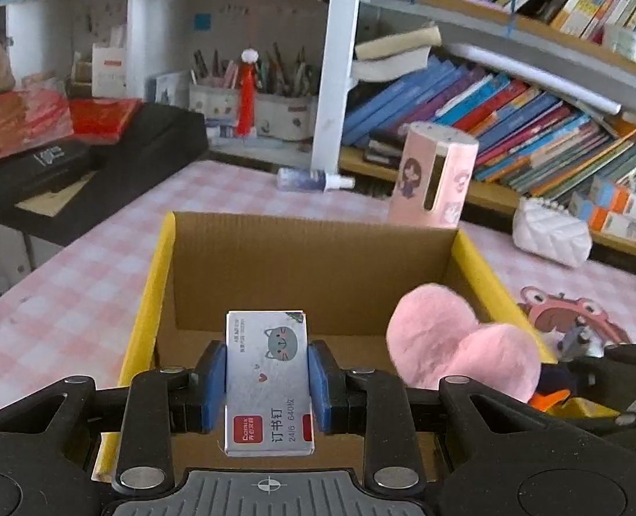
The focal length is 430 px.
is there a pink cylinder holder here
Reply YES or NO. Answer: YES
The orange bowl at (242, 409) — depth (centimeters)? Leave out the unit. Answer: Not in this picture
Find a pink checked tablecloth and give the pixel. Answer: (84, 287)
Where in the image can you see an open cardboard box? Answer: (316, 276)
